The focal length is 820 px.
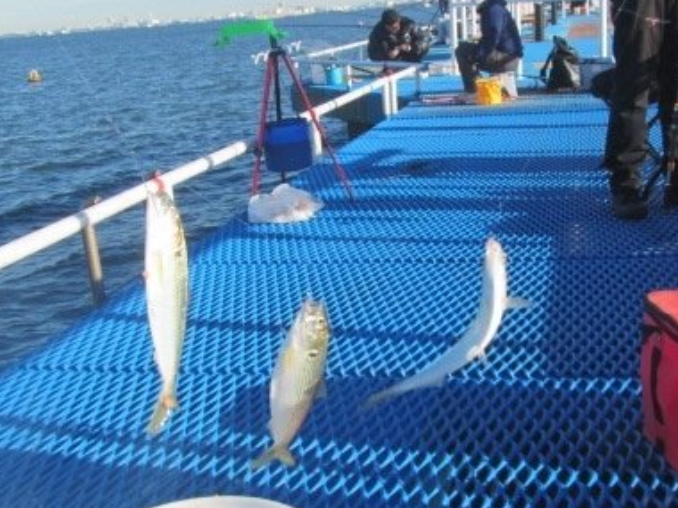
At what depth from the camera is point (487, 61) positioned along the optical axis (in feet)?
37.2

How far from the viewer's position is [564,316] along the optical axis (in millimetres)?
3704

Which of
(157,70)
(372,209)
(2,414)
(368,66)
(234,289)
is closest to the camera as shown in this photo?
(2,414)

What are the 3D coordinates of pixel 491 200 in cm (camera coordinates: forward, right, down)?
(592, 111, -39)

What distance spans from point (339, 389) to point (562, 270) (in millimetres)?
1696

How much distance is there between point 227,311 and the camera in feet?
14.1

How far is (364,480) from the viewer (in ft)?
8.52

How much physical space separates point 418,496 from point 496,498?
0.24 meters

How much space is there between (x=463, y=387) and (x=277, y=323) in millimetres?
1194

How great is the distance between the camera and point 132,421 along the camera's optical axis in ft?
10.3

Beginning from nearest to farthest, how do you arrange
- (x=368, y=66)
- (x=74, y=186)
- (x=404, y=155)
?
(x=404, y=155) → (x=368, y=66) → (x=74, y=186)

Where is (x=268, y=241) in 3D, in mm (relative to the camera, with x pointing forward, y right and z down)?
(5489, -464, -82)

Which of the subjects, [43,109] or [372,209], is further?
[43,109]

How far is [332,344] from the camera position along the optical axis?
12.1 feet

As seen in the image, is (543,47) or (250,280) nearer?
(250,280)

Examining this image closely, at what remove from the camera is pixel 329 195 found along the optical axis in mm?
6601

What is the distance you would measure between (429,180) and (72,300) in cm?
683

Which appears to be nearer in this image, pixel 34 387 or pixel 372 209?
pixel 34 387

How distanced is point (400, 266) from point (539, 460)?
85.7 inches

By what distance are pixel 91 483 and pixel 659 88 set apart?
422cm

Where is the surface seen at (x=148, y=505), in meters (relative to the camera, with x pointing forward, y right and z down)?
(2.56, -0.59, 0.78)

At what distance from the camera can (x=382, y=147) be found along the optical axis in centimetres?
854

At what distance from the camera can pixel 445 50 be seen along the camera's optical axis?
2071cm
